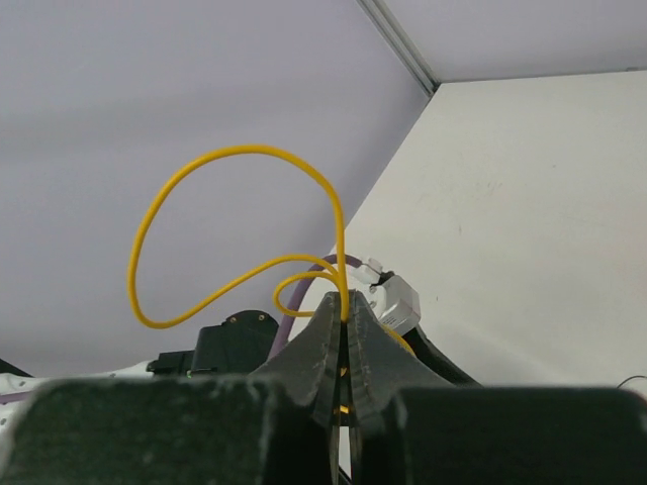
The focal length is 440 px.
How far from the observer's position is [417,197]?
2.599 ft

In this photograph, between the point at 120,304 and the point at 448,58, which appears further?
the point at 448,58

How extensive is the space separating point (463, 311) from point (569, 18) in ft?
1.513

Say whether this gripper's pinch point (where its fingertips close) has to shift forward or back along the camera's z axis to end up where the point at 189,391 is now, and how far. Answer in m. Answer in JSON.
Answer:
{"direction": "back", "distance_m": 0.116}

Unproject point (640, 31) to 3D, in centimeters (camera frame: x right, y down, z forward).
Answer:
(43.5, -28.9, 57.0)

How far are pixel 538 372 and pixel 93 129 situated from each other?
0.696 meters

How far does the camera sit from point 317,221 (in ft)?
3.005

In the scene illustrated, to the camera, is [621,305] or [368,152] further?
[368,152]

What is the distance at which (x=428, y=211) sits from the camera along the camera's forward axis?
75.3 cm

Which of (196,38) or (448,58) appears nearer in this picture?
(196,38)

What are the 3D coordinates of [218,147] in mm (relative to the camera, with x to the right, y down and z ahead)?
(-182, -166, 775)

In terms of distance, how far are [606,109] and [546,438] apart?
0.732 m

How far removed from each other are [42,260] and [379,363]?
0.739 m

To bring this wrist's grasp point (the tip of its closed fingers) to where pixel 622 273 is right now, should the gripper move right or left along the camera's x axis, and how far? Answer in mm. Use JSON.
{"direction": "right", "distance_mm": 335}

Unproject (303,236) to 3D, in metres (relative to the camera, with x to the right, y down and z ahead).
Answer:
(-0.039, -0.011, 0.906)

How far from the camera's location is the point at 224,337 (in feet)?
1.054

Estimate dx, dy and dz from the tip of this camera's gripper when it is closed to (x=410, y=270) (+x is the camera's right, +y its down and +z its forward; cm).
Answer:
(13.6, 2.7, 55.9)

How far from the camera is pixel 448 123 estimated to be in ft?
2.777

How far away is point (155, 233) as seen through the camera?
0.755 meters

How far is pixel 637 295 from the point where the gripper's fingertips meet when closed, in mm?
456

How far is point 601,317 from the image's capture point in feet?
1.540

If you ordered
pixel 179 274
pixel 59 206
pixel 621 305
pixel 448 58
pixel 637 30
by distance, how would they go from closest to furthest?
pixel 621 305, pixel 637 30, pixel 59 206, pixel 179 274, pixel 448 58

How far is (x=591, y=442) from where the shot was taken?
29 millimetres

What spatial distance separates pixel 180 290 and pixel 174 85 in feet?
1.148

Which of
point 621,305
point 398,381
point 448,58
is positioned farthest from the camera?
point 448,58

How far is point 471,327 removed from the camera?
575mm

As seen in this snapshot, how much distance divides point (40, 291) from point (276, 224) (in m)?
0.400
